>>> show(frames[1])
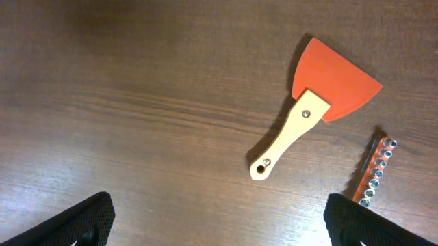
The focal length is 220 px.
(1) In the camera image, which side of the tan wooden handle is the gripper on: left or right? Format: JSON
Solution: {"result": "left"}
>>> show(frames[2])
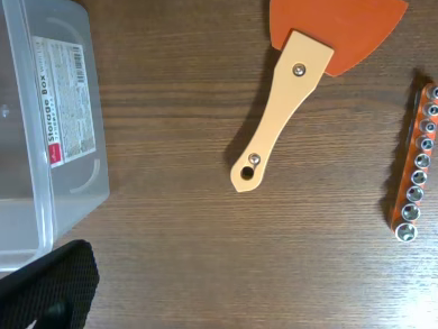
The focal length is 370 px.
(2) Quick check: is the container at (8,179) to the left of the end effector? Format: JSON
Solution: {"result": true}
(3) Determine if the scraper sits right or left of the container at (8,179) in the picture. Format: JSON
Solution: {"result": "right"}
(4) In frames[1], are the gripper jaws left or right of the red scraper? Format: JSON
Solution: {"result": "left"}
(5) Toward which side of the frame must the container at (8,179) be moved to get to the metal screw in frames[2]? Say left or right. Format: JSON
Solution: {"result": "right"}
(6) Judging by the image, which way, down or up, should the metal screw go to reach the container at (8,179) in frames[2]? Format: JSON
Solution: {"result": "down"}
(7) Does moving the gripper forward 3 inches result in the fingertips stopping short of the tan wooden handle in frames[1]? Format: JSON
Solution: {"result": true}
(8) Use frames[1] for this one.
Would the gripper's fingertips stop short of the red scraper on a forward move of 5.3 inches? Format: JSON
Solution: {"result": true}
